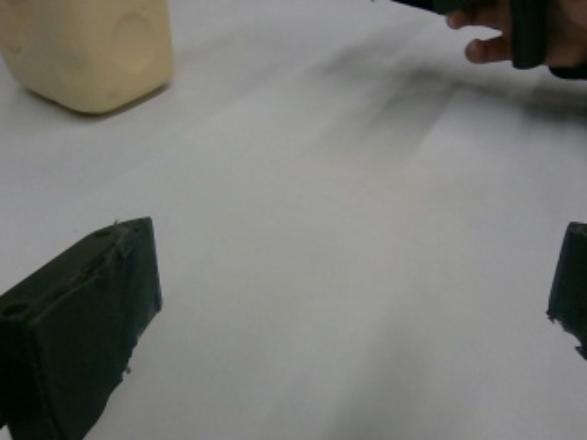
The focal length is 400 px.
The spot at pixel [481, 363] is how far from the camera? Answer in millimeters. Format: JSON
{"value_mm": 162}
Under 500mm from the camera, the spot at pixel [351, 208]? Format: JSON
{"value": true}
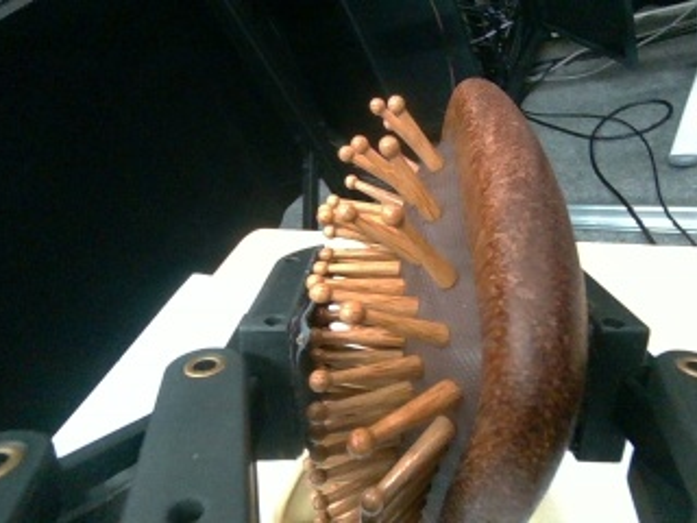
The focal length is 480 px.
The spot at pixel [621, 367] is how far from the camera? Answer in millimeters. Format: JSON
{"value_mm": 74}
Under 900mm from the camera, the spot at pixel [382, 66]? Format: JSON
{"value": false}
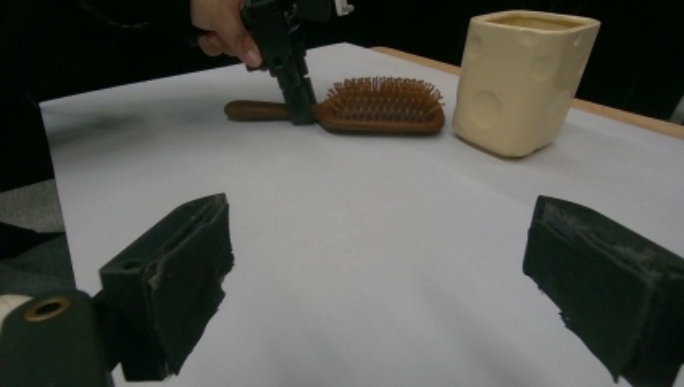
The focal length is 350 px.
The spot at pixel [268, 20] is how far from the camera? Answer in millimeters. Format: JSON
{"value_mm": 313}
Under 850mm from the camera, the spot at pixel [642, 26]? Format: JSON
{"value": false}
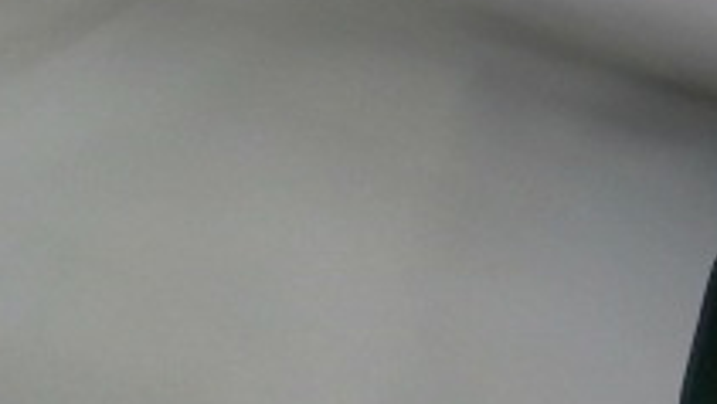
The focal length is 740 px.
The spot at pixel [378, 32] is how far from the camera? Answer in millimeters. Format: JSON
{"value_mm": 313}
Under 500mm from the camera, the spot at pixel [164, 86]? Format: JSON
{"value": true}
